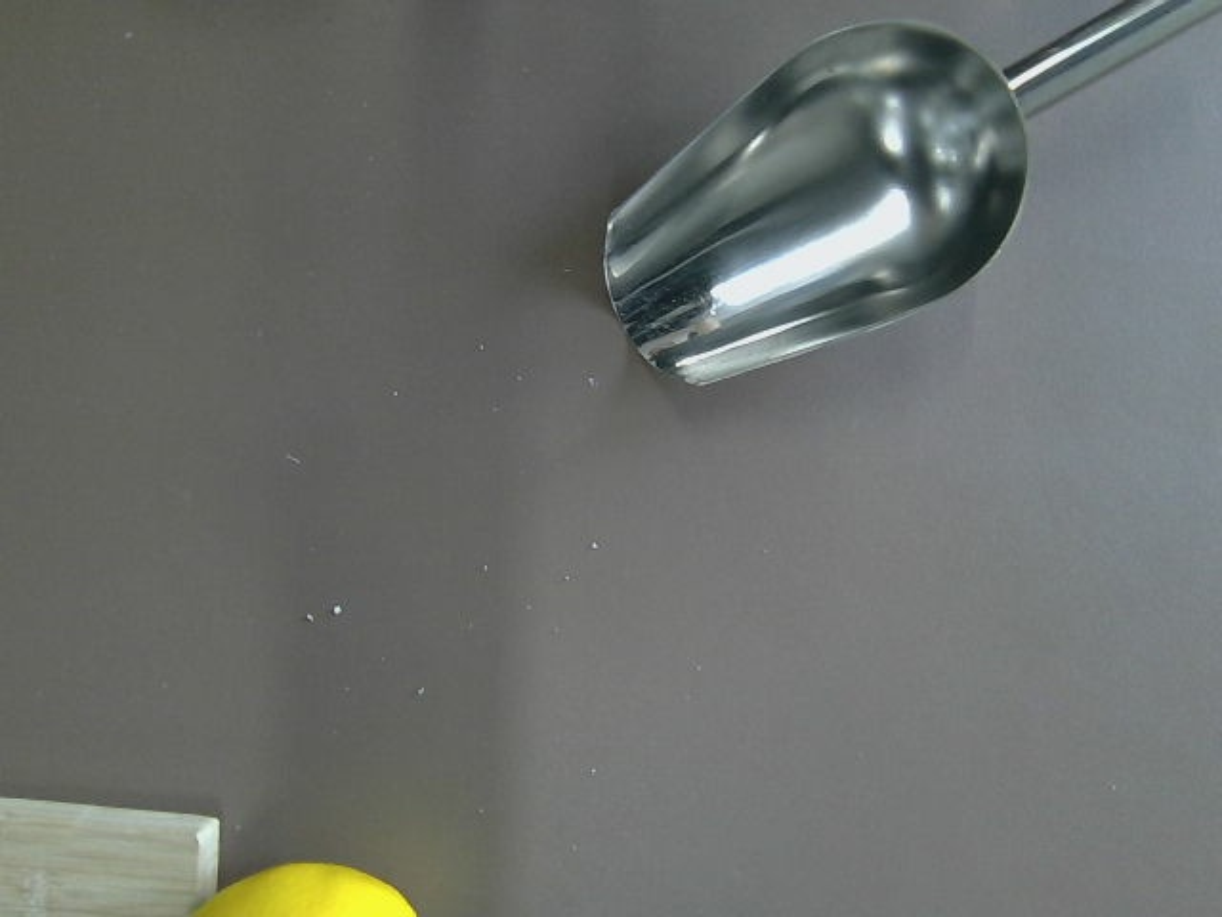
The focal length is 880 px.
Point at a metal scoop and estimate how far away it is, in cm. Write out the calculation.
Pixel: (823, 190)
Edges: (815, 40), (993, 253)
Span in the image = sqrt((993 - 815)^2 + (253 - 40)^2) = 278 px
Actual span ≈ 9.4 cm
Depth = focal length * actual span / span in the image = 880 * 9.4 / 278 = 29.8 cm
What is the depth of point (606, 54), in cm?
33.8
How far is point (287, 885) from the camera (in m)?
0.313
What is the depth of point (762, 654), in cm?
34.2
